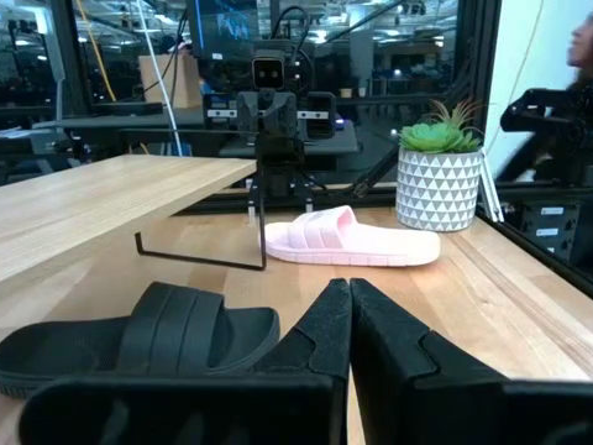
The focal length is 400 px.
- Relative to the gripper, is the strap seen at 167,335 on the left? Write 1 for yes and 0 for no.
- 1
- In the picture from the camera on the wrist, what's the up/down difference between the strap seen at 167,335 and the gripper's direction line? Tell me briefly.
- That's 13.5 cm down, gripper frame.
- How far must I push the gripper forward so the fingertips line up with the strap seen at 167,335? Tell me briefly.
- Approximately 17.3 cm.
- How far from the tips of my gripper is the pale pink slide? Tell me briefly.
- About 42.8 cm from the pale pink slide.
